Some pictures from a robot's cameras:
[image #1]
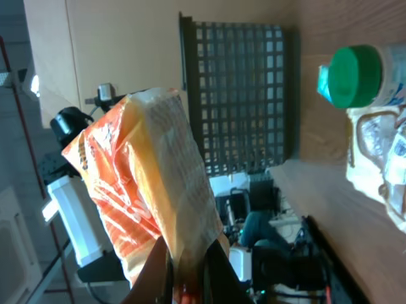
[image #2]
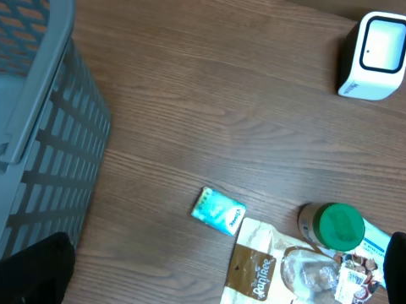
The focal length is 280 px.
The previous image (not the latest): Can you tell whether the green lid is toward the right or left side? right
